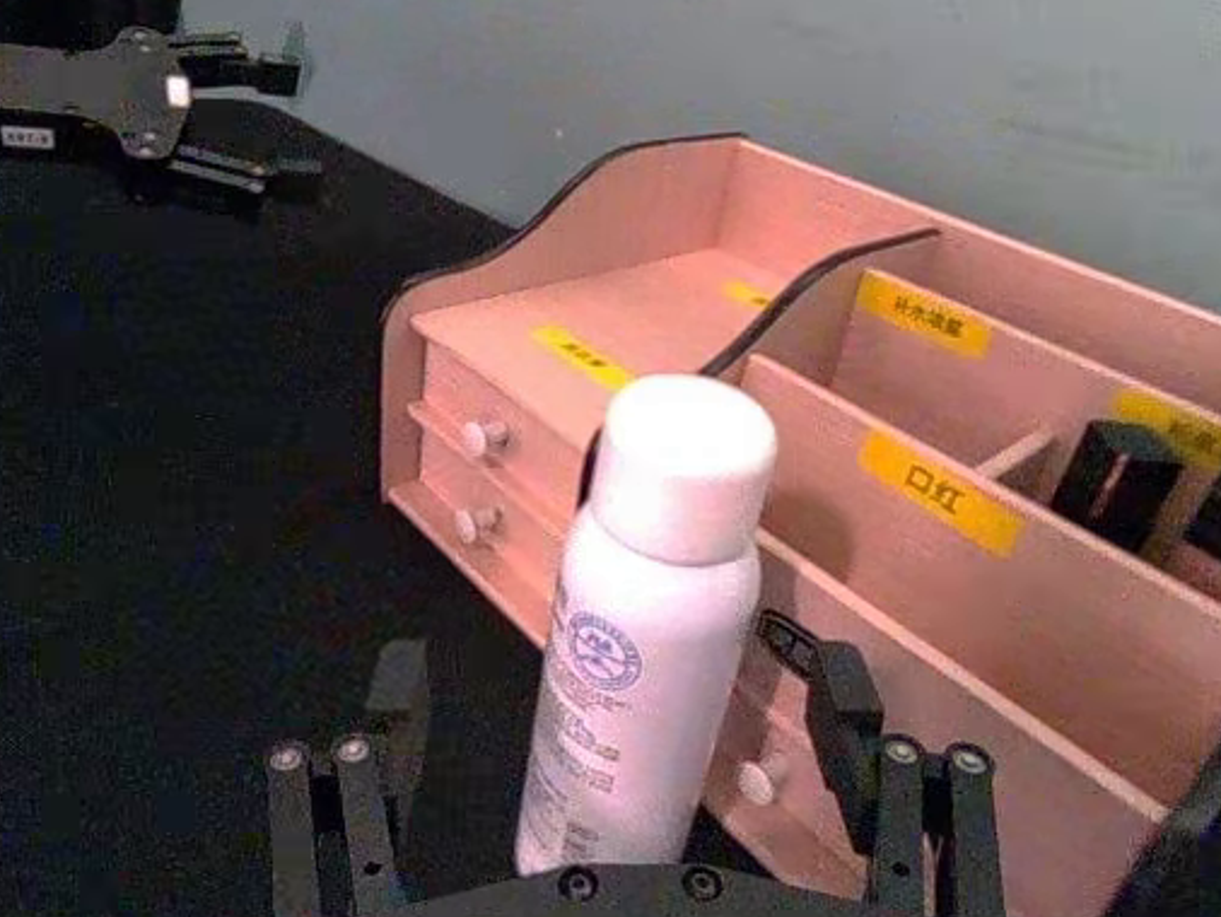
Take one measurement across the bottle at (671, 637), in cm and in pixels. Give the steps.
Physical size ≈ 4.1 cm
Opposite edges: (554, 614), (741, 651)
Size in pixels = √((741 - 554)² + (651 - 614)²) = 191 px
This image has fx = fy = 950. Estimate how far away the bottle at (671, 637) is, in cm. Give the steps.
Distance = focal length · physical size / size in pixels = 950 · 4.1 / 191 = 20.4 cm
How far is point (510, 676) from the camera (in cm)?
31.9
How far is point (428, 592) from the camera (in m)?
0.349
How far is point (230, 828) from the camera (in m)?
0.259
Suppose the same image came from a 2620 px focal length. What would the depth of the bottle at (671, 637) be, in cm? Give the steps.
Distance = focal length · physical size / size in pixels = 2620 · 4.1 / 191 = 56.2 cm
